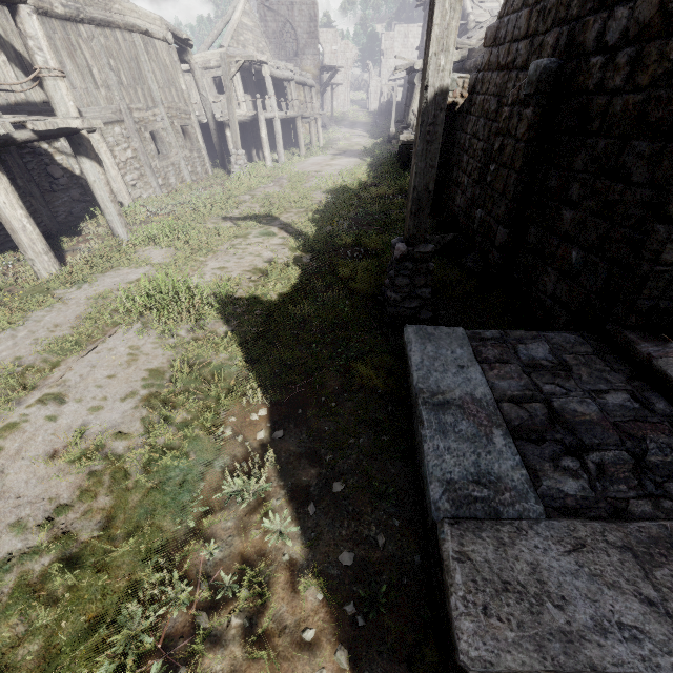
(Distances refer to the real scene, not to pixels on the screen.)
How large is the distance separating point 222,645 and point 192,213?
9866mm

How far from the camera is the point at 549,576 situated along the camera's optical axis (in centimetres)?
193

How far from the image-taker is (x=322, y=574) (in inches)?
103

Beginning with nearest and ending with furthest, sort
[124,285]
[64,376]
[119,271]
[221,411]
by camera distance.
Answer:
1. [221,411]
2. [64,376]
3. [124,285]
4. [119,271]

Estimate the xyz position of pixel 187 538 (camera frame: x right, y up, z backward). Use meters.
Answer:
(-1.25, -1.70, -2.83)

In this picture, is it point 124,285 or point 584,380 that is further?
point 124,285

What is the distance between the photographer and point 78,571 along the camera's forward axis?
249cm

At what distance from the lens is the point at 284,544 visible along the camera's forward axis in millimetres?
2793

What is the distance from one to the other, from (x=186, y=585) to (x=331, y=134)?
43.3 m

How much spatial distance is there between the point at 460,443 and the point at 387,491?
884 millimetres

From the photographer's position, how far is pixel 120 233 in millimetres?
8586

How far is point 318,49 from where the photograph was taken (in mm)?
35031

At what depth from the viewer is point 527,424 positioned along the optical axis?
9.70 feet

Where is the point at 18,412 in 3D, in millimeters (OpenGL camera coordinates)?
(-3514, -842, -3717)

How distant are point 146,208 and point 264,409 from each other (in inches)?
426

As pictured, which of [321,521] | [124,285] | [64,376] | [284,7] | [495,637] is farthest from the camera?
[284,7]

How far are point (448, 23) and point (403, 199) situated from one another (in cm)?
885

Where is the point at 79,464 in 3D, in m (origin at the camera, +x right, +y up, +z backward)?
(-2.35, -1.17, -3.08)

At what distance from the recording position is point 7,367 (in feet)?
14.1

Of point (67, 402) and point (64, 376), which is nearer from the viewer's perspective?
point (67, 402)

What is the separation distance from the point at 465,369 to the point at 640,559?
1855 millimetres

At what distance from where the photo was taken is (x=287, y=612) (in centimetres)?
243

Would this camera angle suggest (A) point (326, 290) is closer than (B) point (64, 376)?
No
